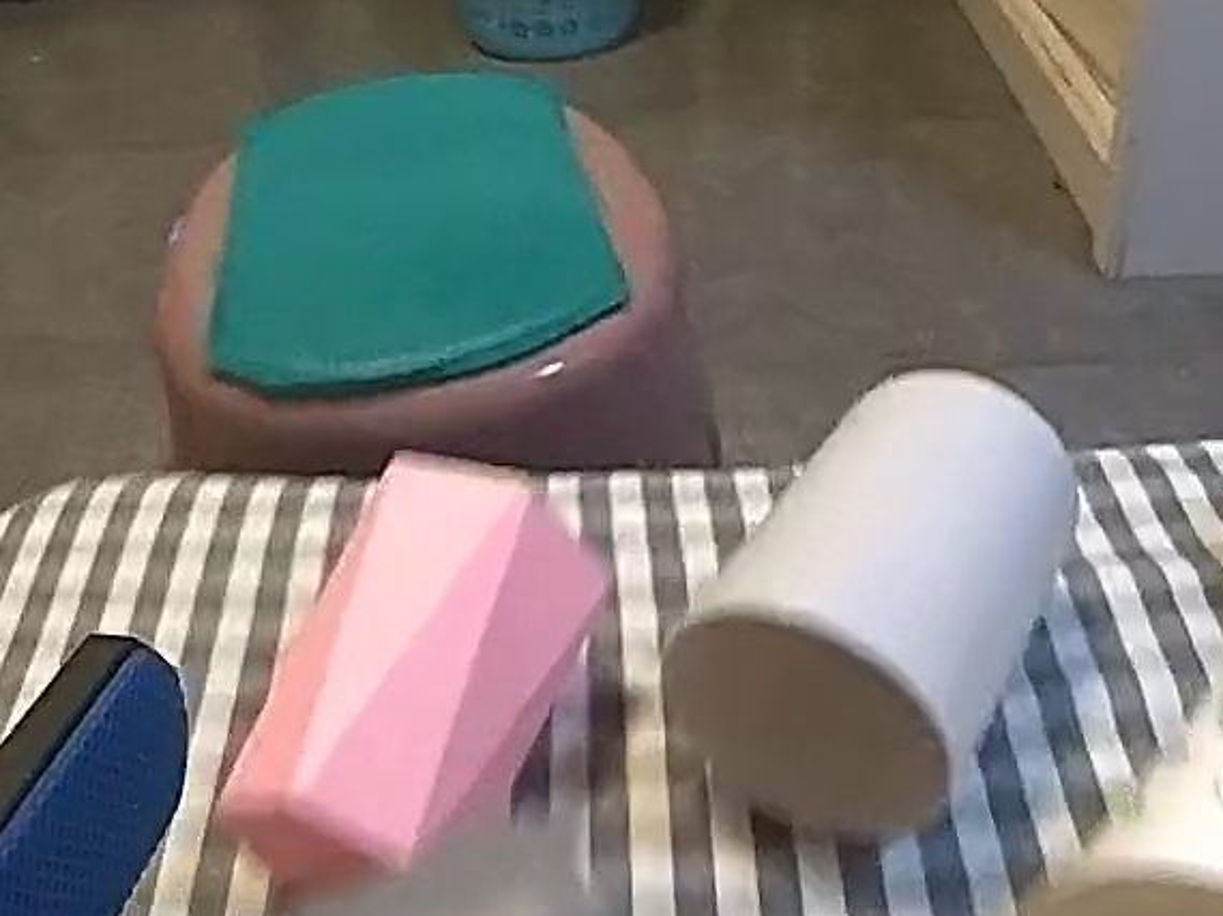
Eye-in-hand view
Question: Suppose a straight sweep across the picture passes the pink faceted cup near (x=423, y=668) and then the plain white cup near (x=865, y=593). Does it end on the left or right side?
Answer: right

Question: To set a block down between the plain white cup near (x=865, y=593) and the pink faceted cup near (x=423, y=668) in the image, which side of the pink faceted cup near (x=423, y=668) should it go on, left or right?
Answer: right

